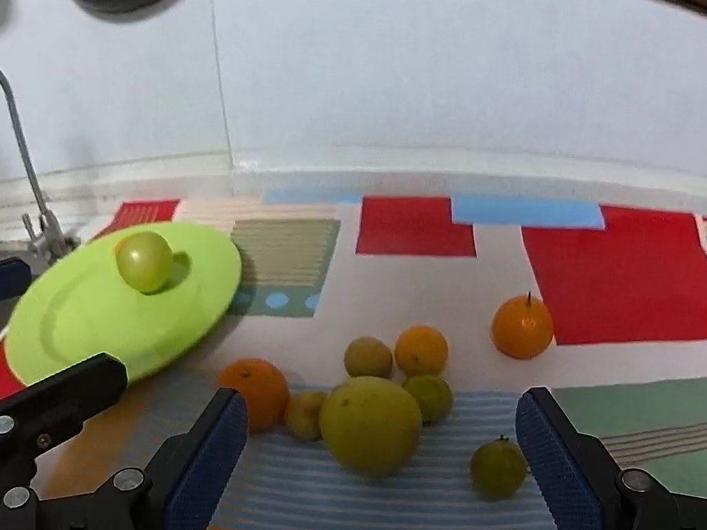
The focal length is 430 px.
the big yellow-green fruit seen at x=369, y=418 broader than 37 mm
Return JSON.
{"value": true}
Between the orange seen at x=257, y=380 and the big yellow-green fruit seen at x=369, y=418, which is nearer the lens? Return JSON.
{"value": "big yellow-green fruit"}
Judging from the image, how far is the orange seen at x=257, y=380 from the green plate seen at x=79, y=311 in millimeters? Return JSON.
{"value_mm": 210}
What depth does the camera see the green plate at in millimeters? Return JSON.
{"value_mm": 300}
